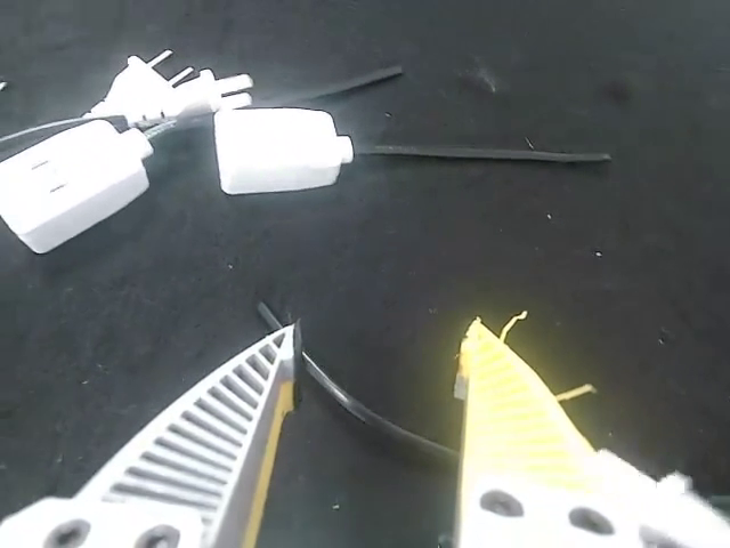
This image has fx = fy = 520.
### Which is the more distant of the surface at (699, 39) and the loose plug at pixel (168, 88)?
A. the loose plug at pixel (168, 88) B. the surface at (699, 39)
B.

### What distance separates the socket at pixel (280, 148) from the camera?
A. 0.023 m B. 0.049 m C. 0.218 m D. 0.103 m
C.

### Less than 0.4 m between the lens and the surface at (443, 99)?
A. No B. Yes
B.

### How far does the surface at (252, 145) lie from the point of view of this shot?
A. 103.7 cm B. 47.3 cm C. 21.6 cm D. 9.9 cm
C.

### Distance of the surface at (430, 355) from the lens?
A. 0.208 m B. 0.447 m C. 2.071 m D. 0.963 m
A.

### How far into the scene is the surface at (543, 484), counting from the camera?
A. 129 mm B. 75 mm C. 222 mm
B.

